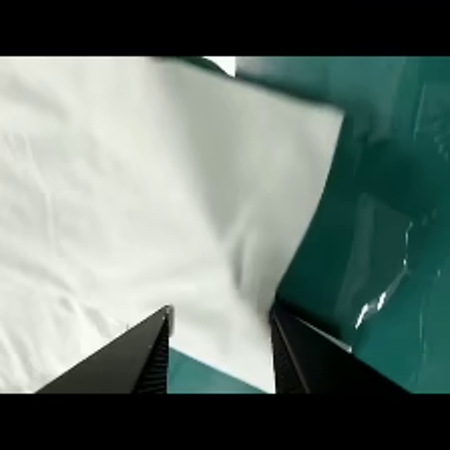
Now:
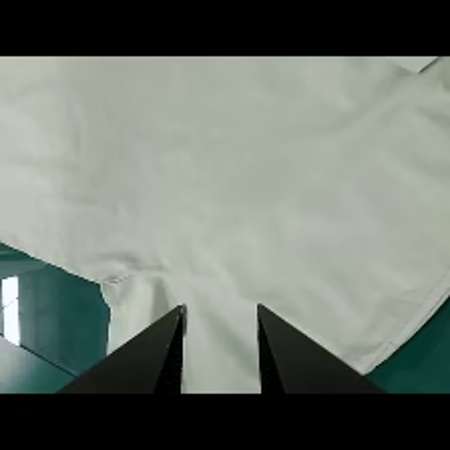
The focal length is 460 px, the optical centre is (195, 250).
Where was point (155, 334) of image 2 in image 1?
on the gripper
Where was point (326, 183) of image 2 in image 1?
[244, 311]
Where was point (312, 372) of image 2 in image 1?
on the gripper
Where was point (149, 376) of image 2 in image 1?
on the gripper
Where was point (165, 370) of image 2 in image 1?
on the gripper
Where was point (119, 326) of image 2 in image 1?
out of view
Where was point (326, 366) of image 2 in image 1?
on the gripper
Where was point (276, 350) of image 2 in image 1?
on the gripper
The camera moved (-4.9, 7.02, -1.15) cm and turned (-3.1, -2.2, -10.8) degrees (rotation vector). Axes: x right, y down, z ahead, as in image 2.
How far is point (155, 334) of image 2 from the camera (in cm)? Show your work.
Same point in image 1: it moves with the camera, so can't triangulate
Depth ≈ 13.9 cm
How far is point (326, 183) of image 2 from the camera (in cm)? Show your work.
Same point in image 1: (244, 311)
Lens distortion: small
Without the rotation = (244, 311) rotated by (3.1, 2.2, 10.8) degrees = (252, 296)
Disparity in y = 296 - 183 = 113 px
Pixels from centre = 296 - 250 = 46 px
Depth = (focal length × move down - pixels from centre × move ahead) / disparity = (460 × 7.02 - 46 × (-1.15)) / 113 = (3229.2 - (-52.9)) / 113 = 3282.1 / 113 = 29.0 cm
